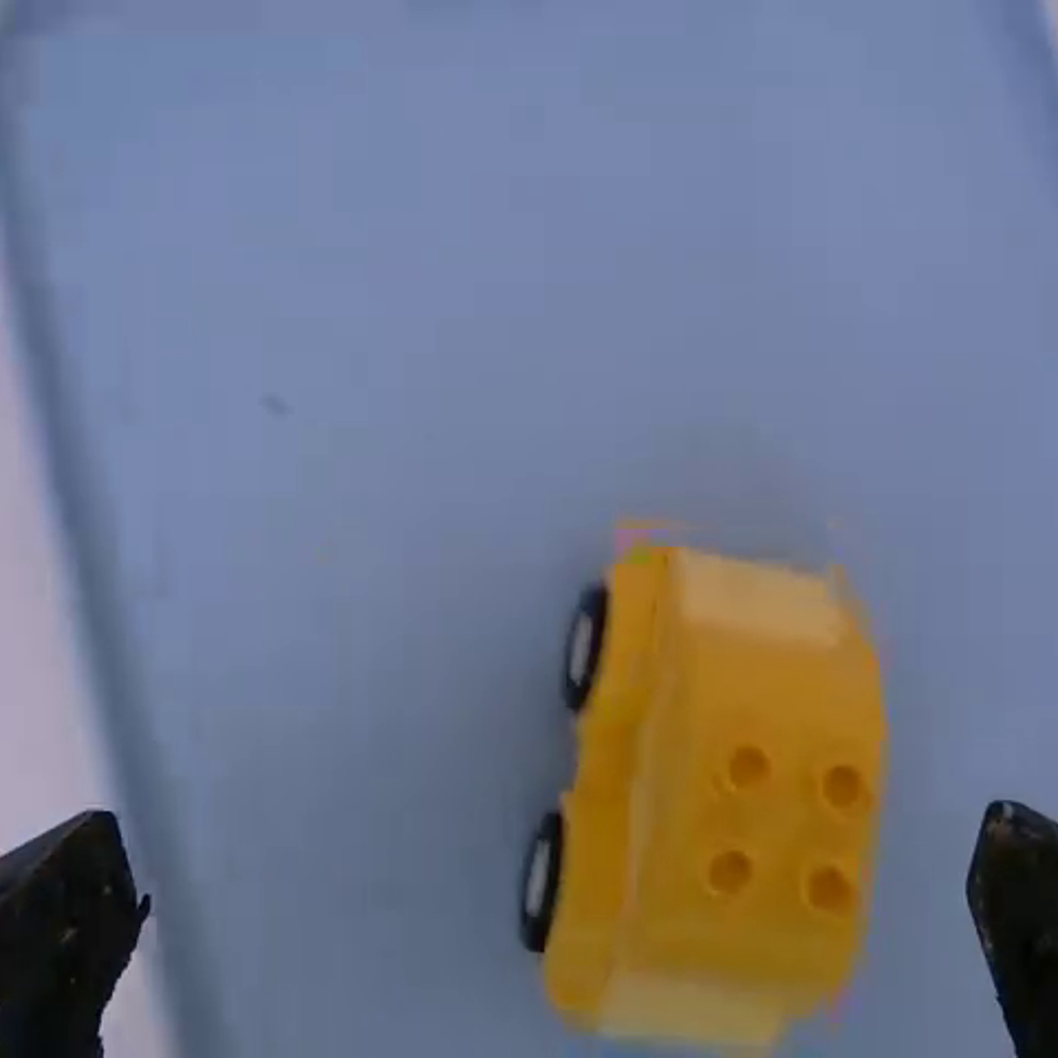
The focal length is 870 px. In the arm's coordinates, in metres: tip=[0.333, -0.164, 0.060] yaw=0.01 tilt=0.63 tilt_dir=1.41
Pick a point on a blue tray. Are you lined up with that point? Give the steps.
Blue tray: pixel (371, 289)
Going straight down, the gripper lands at: (501, 774)
Gap right in the image ≈ -0.031 m
Gap up in the image ≈ 0.110 m
Image right, in the arm's axes = (cos(yaw), sin(yaw)) = (cos(0.01), sin(0.01)) = (1.000, 0.010)
Image up, in the arm's axes = (-sin(yaw), cos(yaw)) = (-0.010, 1.000)
Move = gap right × image right + gap up × image up = -0.031 × (1.000, 0.010) + 0.110 × (-0.010, 1.000) = (-0.032, 0.110) m
New position = tip + move = (0.333, -0.164) + (-0.032, 0.110) = (0.301, -0.054) m
Distance to move = √((-0.032)² + 0.110²) = 0.115 m
Lined up (within 0.02 m)? 0.115 ≥ 0.02, so no
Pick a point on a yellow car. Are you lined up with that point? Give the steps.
Yellow car: pixel (721, 796)
Going straight down, the gripper lands at: (501, 774)
Gap right in the image ≈ 0.028 m
Gap up in the image ≈ 0.003 m
Image right, in the arm's axes = (cos(yaw), sin(yaw)) = (cos(0.01), sin(0.01)) = (1.000, 0.010)
Image up, in the arm's axes = (-sin(yaw), cos(yaw)) = (-0.010, 1.000)
Move = gap right × image right + gap up × image up = 0.028 × (1.000, 0.010) + 0.003 × (-0.010, 1.000) = (0.028, 0.003) m
New position = tip + move = (0.333, -0.164) + (0.028, 0.003) = (0.361, -0.161) m
Distance to move = √(0.028² + 0.003²) = 0.028 m
Lined up (within 0.02 m)? 0.028 ≥ 0.02, so no
